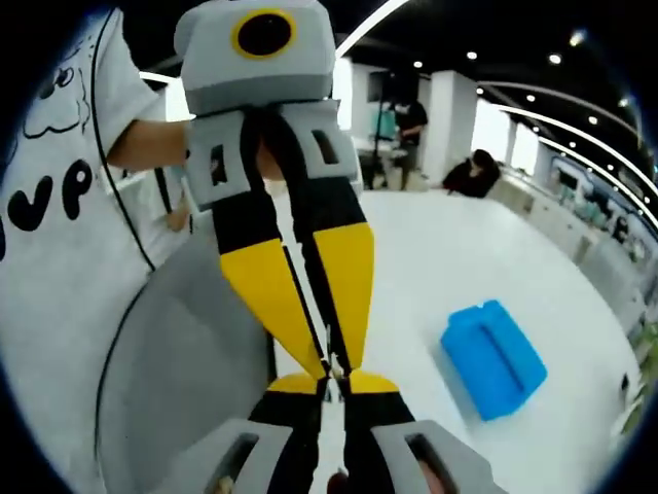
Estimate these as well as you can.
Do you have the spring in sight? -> no
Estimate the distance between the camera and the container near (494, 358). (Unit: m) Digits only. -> 0.25
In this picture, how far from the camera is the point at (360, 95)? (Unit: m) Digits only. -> 3.46
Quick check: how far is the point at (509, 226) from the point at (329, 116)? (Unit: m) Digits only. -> 0.94
